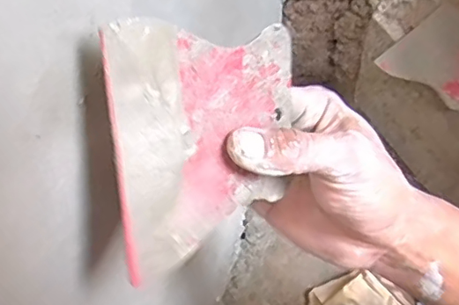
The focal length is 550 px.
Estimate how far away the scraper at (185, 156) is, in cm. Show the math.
Opposite edges: (138, 18), (138, 286)
Actual span ≈ 13.3 cm
Apparent span = 286 − 18 = 268 px
Distance = focal length × actual span / apparent span = 550 × 13.3 / 268 = 27.3 cm
